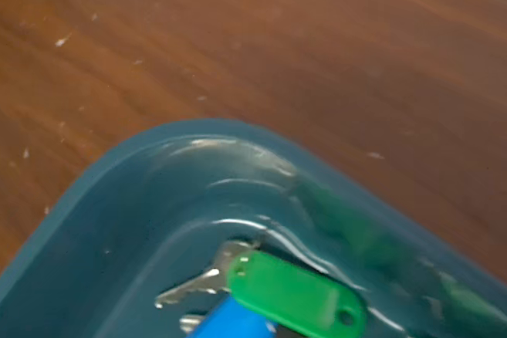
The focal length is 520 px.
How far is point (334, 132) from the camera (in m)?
0.215
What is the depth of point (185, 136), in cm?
15.9
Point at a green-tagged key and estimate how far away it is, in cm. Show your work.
Location: (303, 299)
Edges: (228, 267), (363, 326)
Size in the image = √((363 − 228)² + (326 − 267)²) = 147 px
Physical size ≈ 5.0 cm
Distance = focal length × physical size / size in the image = 520 × 5.0 / 147 = 17.7 cm
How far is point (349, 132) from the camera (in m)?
0.214
